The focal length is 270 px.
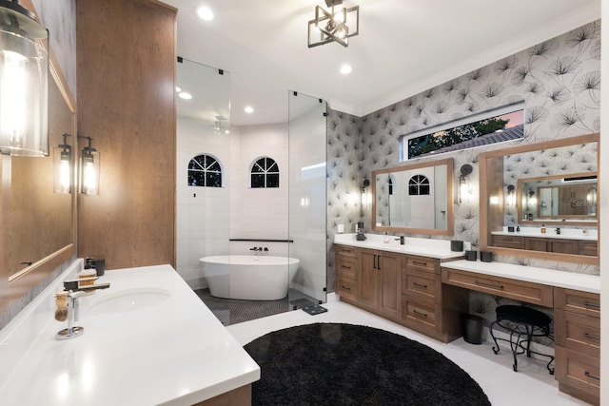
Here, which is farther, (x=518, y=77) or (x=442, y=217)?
(x=442, y=217)

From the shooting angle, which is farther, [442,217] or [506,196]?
[442,217]

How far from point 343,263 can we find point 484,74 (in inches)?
116

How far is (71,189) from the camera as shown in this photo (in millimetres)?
1654

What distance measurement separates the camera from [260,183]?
18.1ft

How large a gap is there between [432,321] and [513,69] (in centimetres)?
276

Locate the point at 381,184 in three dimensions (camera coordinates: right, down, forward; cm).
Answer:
(120, -28, 419)

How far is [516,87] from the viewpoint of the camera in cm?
272

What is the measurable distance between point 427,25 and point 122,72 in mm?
2648

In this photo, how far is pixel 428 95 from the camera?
3.52 meters

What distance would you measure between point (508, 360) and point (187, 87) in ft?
14.0

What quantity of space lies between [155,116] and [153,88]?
0.22m

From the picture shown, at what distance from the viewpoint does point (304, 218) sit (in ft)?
13.2

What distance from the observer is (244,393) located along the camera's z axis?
29.8 inches

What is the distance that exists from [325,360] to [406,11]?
124 inches

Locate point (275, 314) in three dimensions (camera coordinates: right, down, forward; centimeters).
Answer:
(-39, 148, 354)

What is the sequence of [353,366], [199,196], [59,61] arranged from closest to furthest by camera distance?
[59,61] → [353,366] → [199,196]

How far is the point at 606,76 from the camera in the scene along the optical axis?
692 mm

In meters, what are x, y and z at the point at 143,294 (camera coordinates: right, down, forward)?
(-0.98, 0.55, 1.61)

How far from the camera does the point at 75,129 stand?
1753 mm

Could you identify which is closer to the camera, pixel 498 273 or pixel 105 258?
pixel 105 258

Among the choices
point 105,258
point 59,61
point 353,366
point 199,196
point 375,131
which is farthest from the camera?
point 375,131

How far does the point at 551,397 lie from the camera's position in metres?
1.96
